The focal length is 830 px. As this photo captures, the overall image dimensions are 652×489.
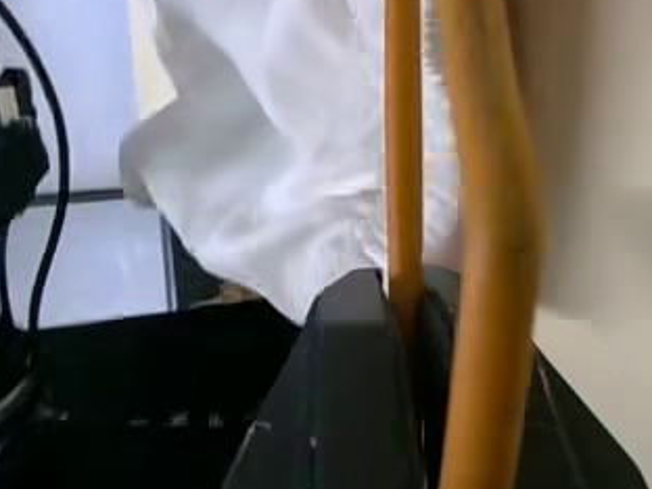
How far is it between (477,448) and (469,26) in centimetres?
2.9

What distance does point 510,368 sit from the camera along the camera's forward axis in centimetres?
5.8

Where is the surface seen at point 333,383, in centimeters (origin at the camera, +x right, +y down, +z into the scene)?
(0.1, 1.2, 7.0)

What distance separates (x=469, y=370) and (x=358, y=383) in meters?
0.014

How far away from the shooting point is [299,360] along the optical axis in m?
0.076

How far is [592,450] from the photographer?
0.225 feet

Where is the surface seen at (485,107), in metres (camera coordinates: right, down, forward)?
(0.011, -0.009, 0.056)

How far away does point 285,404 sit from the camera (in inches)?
2.84

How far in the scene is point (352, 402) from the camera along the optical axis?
0.068m

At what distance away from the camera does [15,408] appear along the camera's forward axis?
45.2 cm

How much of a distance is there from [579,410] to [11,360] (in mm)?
420

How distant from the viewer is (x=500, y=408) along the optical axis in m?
0.058

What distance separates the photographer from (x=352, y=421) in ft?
0.219

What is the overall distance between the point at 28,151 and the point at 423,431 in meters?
0.259

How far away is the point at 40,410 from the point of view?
47.6cm

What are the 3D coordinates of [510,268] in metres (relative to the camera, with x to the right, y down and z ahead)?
(0.013, 0.002, 0.057)

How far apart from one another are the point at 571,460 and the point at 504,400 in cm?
1.3
